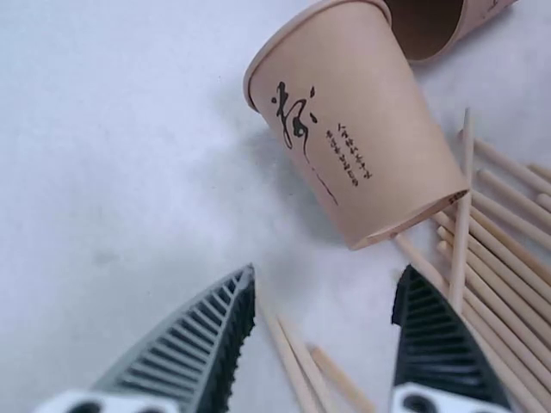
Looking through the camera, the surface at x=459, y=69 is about 0.20 m away.
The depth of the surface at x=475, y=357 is 0.09 m.
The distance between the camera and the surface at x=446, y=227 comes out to 0.17 m.
